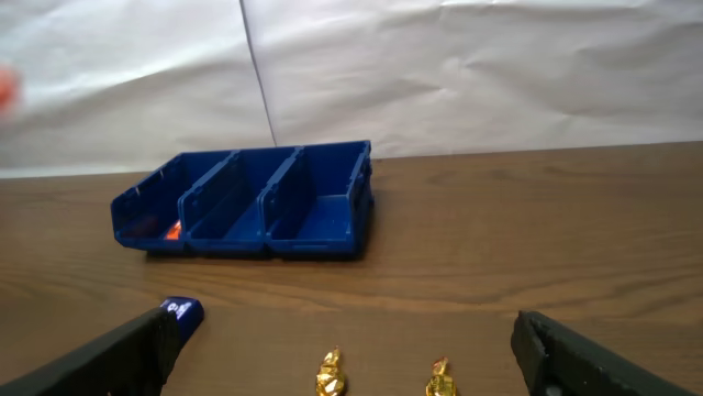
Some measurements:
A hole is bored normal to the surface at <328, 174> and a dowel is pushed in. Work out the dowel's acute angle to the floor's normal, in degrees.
85
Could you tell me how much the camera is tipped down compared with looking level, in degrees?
29
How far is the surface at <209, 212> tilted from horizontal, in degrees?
86
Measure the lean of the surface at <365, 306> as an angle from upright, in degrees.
90
